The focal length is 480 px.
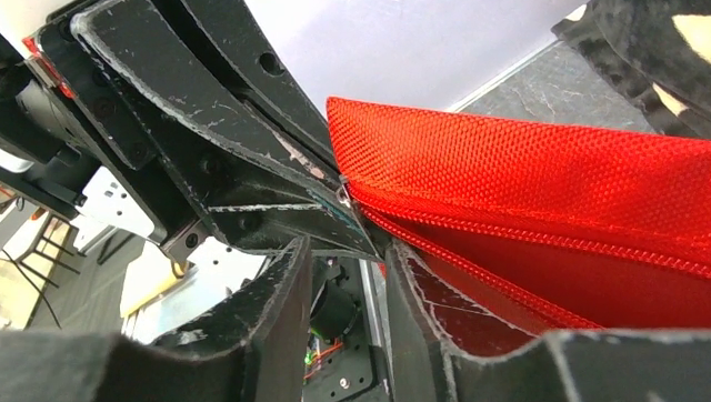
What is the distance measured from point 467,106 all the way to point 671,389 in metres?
0.68

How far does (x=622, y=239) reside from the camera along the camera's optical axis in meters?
0.10

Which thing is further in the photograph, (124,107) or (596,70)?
(596,70)

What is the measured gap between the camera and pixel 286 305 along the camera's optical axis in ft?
0.30

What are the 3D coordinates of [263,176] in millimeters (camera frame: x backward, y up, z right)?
(-169, 9, -32)

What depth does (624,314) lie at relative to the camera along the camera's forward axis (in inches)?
4.62

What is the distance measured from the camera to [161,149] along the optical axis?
0.16m

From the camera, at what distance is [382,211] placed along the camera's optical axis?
0.435 ft

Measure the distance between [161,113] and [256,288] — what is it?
8.5cm

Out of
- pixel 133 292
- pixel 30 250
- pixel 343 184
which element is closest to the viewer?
pixel 343 184

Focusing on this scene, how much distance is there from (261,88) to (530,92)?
1.758ft

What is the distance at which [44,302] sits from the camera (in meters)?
3.87

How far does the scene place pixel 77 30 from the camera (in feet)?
0.42

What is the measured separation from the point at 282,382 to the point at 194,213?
121 mm

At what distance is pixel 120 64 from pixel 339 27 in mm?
571

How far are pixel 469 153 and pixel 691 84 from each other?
0.39m

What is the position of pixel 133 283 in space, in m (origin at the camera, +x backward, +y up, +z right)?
(-0.982, -0.169, -0.455)

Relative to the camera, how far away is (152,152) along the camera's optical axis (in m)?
0.16

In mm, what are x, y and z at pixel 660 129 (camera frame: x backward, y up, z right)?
(-465, 70, 297)

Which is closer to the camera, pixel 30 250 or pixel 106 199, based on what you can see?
pixel 106 199

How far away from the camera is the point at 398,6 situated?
65.3 centimetres

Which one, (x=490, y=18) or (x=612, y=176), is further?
(x=490, y=18)

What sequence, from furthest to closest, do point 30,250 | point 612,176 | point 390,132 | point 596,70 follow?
point 30,250, point 596,70, point 390,132, point 612,176
